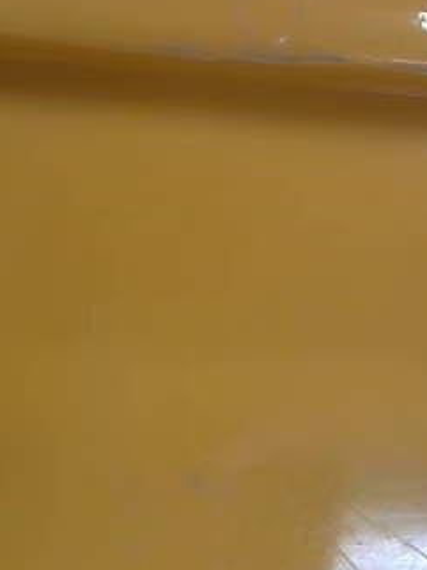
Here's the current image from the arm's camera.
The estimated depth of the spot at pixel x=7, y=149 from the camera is 19.4 centimetres.
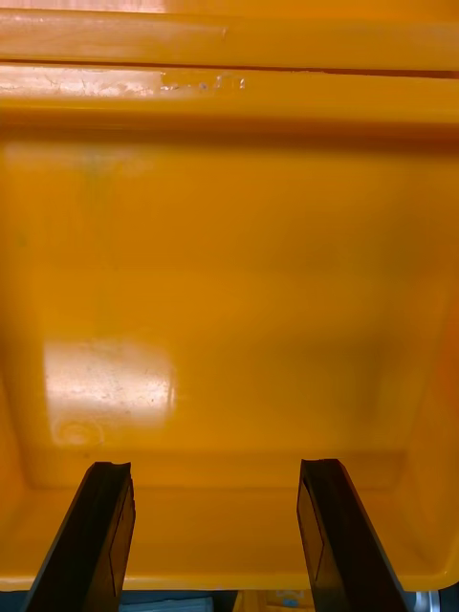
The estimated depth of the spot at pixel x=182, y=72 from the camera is 13.6 centimetres.
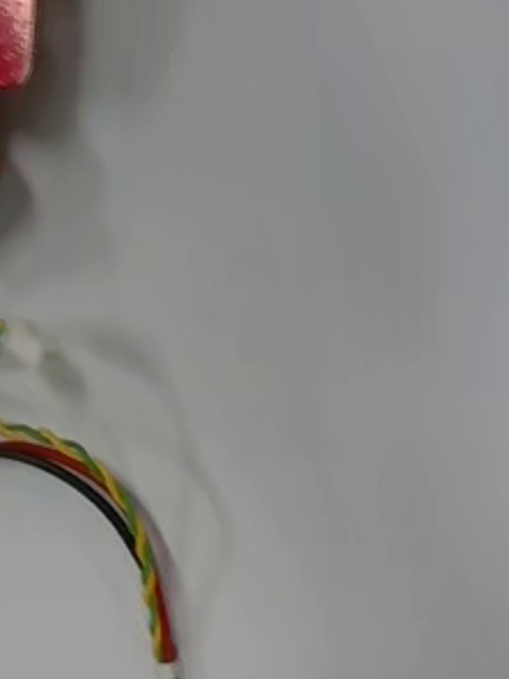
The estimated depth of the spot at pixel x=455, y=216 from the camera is 13.8 centimetres.
